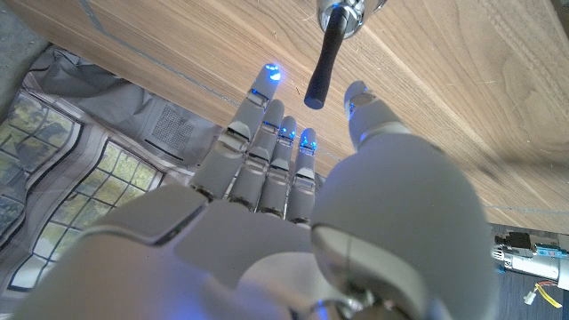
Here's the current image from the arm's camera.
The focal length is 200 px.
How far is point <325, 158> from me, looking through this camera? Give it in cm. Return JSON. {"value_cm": 68.6}
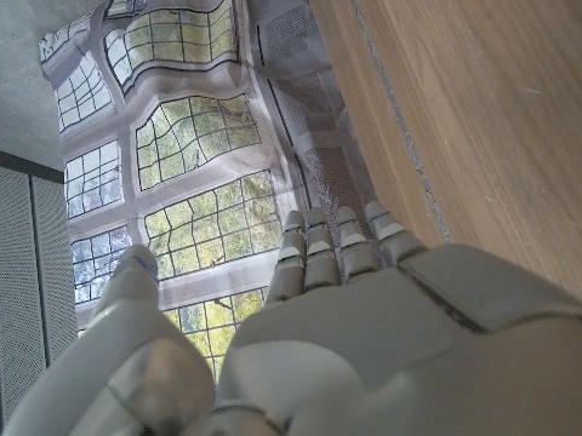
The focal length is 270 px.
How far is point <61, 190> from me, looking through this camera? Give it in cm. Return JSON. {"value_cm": 149.3}
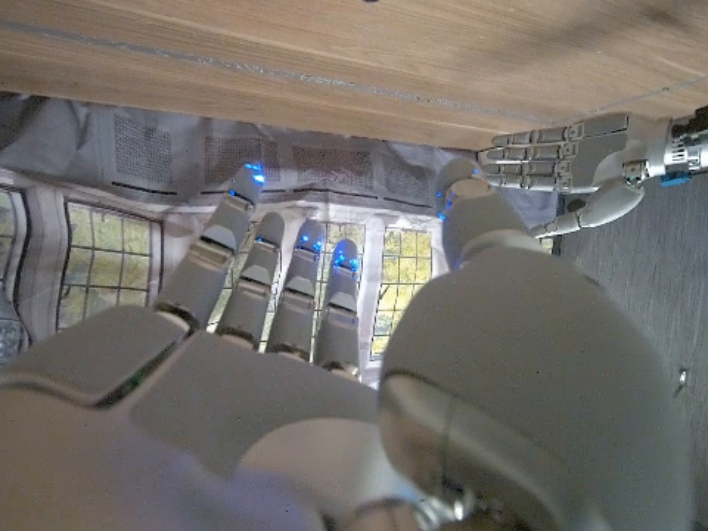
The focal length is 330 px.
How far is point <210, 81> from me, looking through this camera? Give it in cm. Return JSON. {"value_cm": 54.8}
